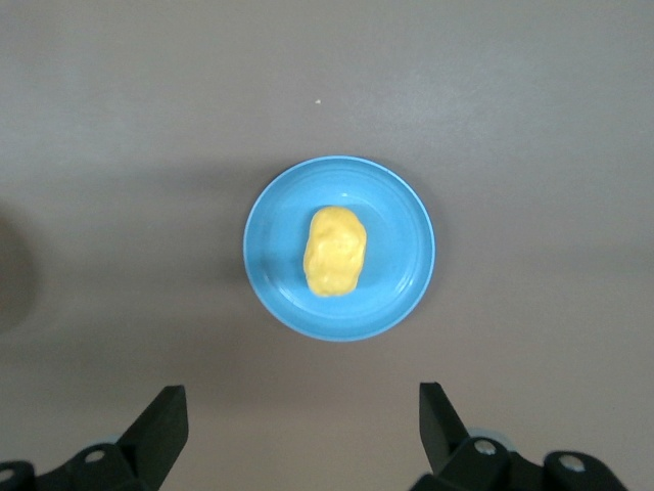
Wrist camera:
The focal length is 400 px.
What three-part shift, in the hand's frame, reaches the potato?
right: 0.019 meters / up: 0.032 meters / forward: 0.214 meters
